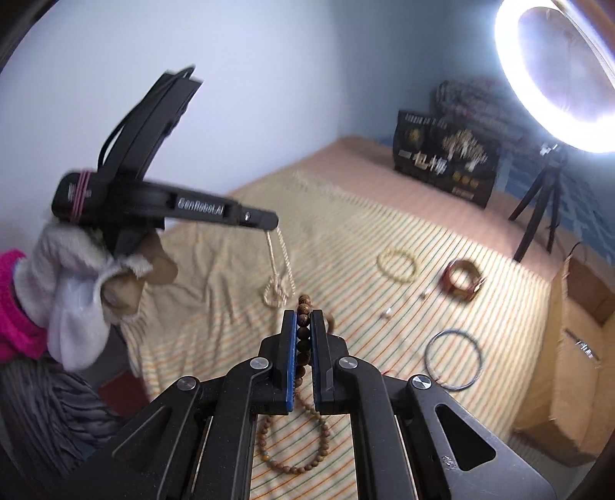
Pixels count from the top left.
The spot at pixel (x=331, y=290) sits 11.0 in from the camera.
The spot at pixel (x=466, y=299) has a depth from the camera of 9.2 in.
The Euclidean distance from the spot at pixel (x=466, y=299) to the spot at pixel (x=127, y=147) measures 13.6 in.
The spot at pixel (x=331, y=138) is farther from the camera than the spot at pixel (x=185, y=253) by 10.2 in.
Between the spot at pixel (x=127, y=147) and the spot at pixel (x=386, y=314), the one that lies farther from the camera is the spot at pixel (x=386, y=314).
